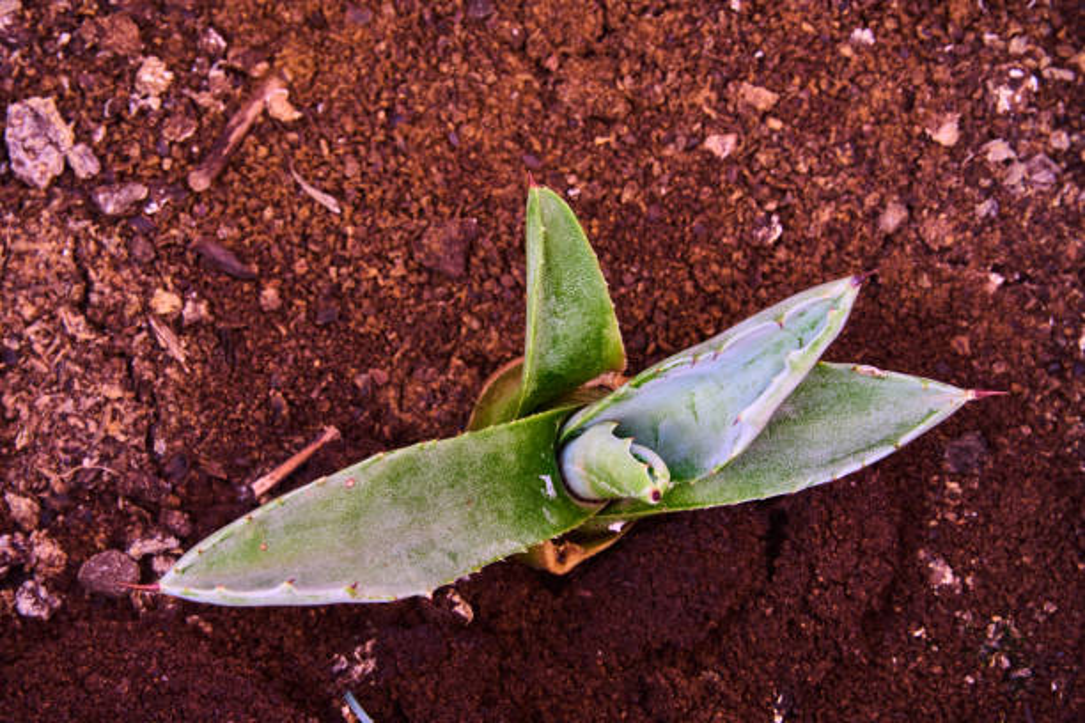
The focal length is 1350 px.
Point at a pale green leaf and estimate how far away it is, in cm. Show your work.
Position in the image: (816, 438)
Endpoints: (593, 523), (968, 392)
Size in pixels = sqrt((968 - 593)^2 + (523 - 392)^2) = 397 px
Physical size: about 8.3 cm
Depth = focal length * physical size / size in pixels = 1350 * 8.3 / 397 = 28.2 cm
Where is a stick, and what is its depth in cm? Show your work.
Position in the image: (234, 133)
Endpoints: (192, 188), (279, 75)
Size in pixels = sqrt((279 - 192)^2 + (188 - 75)^2) = 143 px
Physical size: about 3.6 cm
Depth = focal length * physical size / size in pixels = 1350 * 3.6 / 143 = 34.0 cm
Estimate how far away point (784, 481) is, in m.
0.279
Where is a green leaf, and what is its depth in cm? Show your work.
Position in the image: (390, 523)
Endpoints: (163, 590), (557, 474)
Size in pixels = sqrt((557 - 163)^2 + (590 - 474)^2) = 411 px
Physical size: about 8.2 cm
Depth = focal length * physical size / size in pixels = 1350 * 8.2 / 411 = 26.9 cm
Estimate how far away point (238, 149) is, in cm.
33.8
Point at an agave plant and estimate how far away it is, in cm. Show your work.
Position in the image: (575, 449)
Endpoints: (163, 583), (979, 392)
Size in pixels = sqrt((979 - 163)^2 + (583 - 392)^2) = 838 px
Physical size: about 17.0 cm
Depth = focal length * physical size / size in pixels = 1350 * 17.0 / 838 = 27.4 cm
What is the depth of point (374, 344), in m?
0.336
